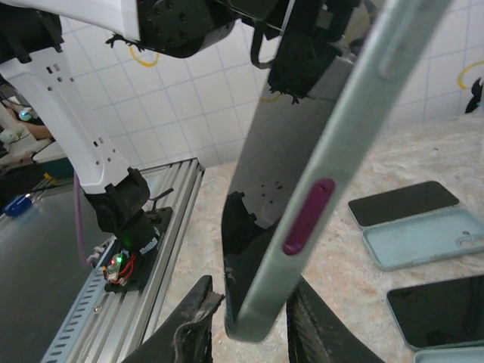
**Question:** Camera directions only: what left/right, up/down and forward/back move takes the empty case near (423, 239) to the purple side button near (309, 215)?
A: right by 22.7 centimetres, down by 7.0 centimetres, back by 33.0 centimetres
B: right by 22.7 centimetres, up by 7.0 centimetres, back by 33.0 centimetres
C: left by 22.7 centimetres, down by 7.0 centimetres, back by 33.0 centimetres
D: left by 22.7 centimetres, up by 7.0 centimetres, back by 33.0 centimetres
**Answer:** D: left by 22.7 centimetres, up by 7.0 centimetres, back by 33.0 centimetres

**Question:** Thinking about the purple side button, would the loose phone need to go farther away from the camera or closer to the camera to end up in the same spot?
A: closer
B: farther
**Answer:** A: closer

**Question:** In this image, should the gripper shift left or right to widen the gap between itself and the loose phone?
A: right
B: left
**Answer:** B: left

